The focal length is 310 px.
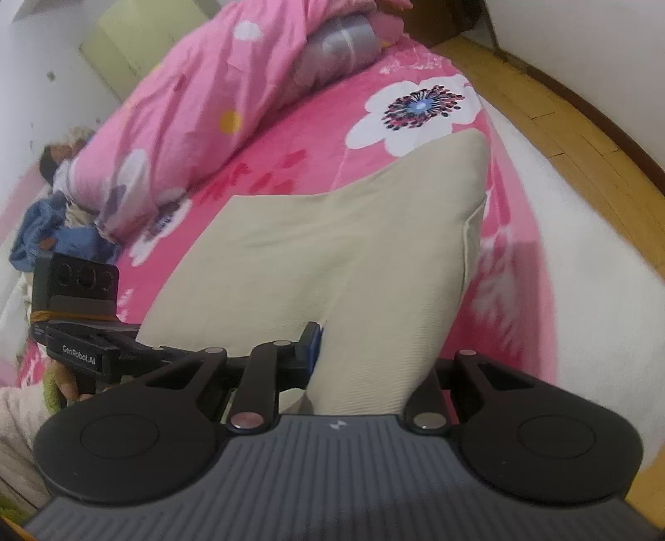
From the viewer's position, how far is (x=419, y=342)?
7.5 cm

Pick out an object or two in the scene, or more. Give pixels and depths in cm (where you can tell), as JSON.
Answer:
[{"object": "rumpled pink quilt", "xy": [187, 107], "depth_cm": 51.7}, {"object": "cream garment", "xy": [332, 257]}, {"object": "pink bedsheet", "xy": [299, 137], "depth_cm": 47.6}]

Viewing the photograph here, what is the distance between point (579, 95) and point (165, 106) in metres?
1.401

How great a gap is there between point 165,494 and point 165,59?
0.802m

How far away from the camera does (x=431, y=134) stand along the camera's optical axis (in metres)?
0.308

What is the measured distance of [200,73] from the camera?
20.05 inches

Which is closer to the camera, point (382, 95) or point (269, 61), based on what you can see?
point (382, 95)

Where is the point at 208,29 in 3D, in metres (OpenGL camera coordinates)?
(-0.295, 0.527, -0.508)

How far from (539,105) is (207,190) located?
126.7 cm

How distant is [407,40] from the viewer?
568 millimetres

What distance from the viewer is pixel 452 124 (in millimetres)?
299

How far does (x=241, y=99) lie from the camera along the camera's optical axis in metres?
0.550

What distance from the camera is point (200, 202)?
1.716 feet

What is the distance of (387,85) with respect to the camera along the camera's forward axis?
440mm

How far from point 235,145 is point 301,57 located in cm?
24.1

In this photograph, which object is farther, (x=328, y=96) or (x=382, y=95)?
(x=328, y=96)

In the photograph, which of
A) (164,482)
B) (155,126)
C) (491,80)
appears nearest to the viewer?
(164,482)

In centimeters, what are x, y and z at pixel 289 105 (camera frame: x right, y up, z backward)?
(-10.7, 34.6, -61.7)
